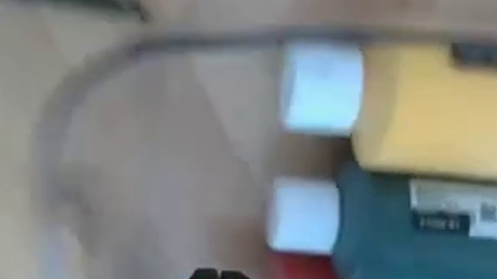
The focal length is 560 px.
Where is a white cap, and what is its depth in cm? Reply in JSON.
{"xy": [301, 214], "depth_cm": 20.0}
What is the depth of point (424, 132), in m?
0.171
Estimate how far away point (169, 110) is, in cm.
22.6
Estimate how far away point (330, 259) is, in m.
0.209
